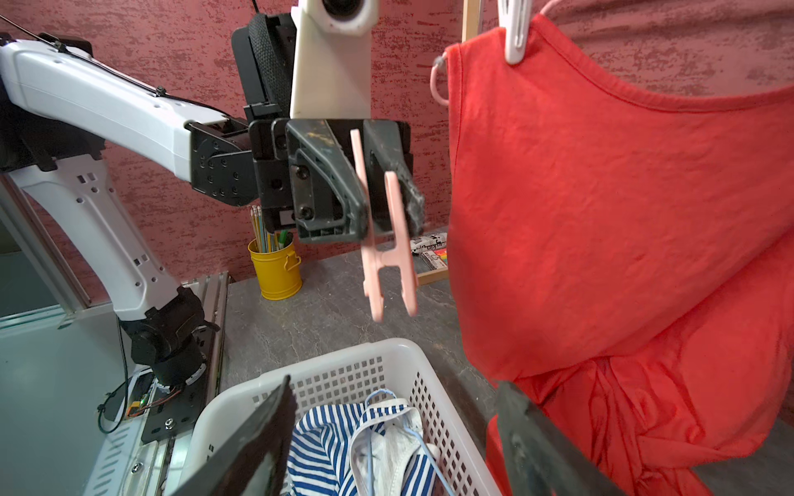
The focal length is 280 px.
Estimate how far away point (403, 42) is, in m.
0.700
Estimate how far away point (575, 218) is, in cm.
25.1
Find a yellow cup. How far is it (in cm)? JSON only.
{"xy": [277, 269], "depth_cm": 60.4}
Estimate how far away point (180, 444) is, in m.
0.379
